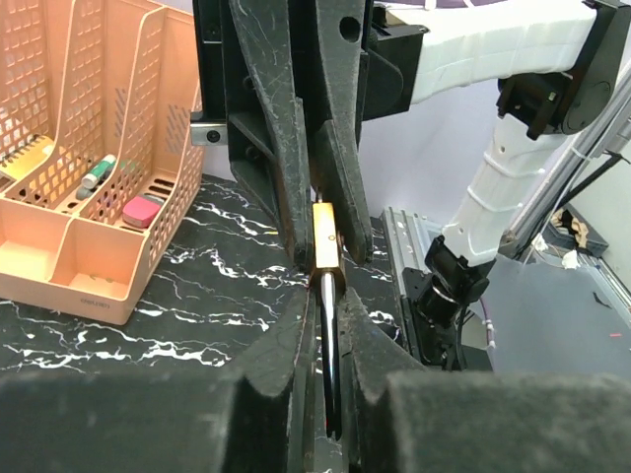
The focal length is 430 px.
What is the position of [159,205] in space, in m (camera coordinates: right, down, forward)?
(-0.230, -0.046, 0.640)

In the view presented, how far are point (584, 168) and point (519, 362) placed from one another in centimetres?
39.9

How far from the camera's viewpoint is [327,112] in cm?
14.2

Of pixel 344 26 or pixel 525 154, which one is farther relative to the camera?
pixel 525 154

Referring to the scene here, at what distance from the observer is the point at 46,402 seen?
33mm

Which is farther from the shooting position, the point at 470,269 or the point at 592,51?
the point at 470,269

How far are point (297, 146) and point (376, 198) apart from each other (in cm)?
75.0

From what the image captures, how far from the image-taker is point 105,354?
1.526 feet

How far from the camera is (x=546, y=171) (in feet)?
2.700

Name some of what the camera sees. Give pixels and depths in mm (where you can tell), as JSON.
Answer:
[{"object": "brass padlock", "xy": [324, 236], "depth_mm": 135}, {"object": "key", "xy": [327, 361]}]

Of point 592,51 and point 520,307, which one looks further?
point 520,307

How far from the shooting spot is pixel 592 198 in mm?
2890

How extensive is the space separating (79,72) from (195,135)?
494 millimetres

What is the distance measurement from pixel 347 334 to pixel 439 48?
26.8 cm

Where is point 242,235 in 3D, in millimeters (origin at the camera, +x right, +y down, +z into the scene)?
(-117, -2, 690)

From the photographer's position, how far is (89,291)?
470 millimetres

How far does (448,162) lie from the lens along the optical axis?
0.828 m

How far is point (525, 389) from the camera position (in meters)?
0.032
